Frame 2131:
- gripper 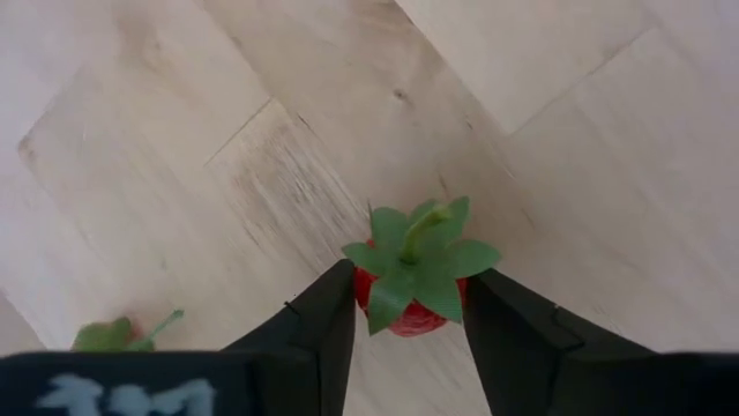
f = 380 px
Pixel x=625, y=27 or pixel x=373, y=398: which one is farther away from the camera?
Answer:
pixel x=373, y=398
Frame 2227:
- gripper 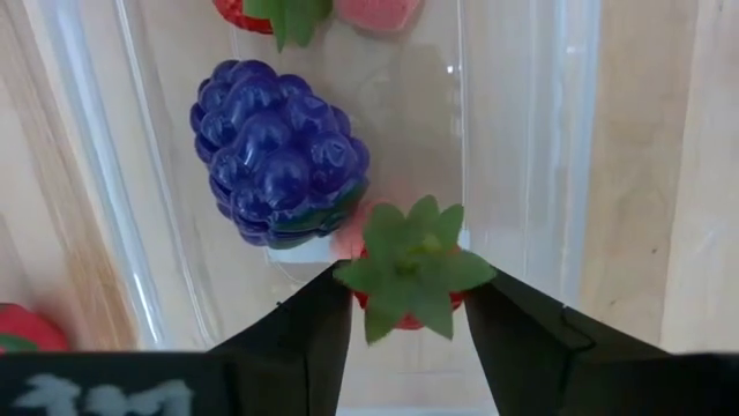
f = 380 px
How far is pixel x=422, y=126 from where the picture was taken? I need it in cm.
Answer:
about 13.7 cm
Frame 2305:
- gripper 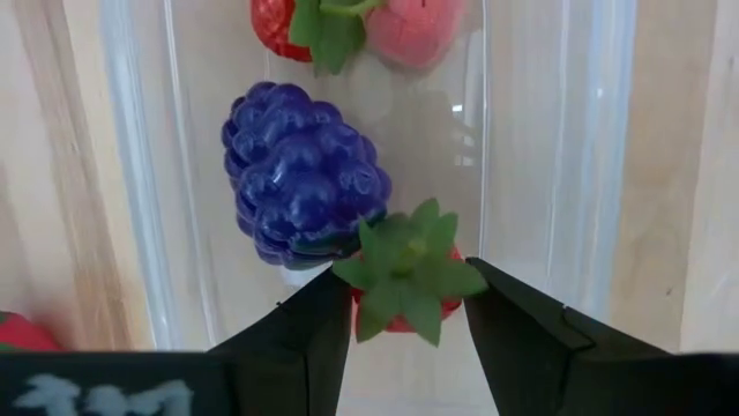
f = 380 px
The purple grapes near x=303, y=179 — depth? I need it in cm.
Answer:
about 10.1 cm
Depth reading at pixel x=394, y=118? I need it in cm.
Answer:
about 14.0 cm
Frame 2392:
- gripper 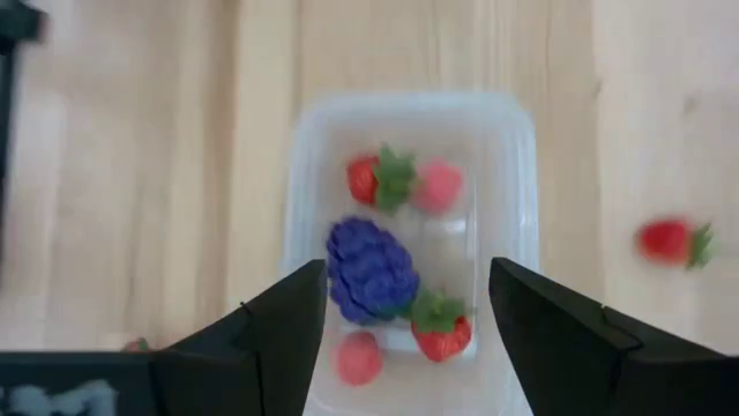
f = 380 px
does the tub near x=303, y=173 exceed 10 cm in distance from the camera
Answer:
yes
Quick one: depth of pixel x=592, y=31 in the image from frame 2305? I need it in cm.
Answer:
about 12.6 cm
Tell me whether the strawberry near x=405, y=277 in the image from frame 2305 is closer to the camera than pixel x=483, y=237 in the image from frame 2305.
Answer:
yes
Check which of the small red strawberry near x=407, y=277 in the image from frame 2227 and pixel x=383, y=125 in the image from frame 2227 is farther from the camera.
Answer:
pixel x=383, y=125 in the image from frame 2227
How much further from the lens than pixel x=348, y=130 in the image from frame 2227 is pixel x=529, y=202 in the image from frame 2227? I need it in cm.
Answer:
about 2.8 cm
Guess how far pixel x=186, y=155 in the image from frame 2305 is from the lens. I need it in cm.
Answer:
about 15.3 cm
